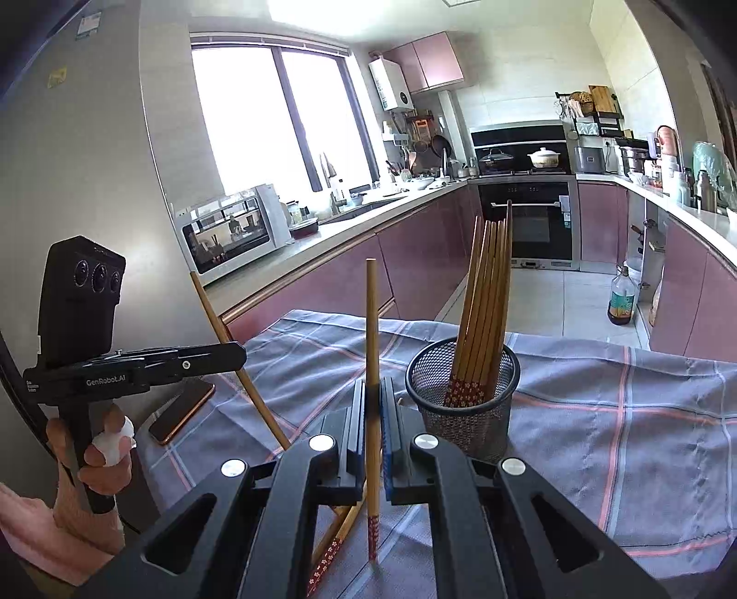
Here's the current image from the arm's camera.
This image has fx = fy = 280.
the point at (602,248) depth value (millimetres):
1634
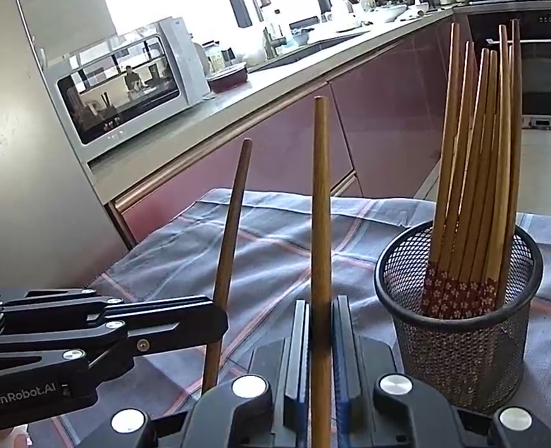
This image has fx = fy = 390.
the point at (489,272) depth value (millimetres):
185
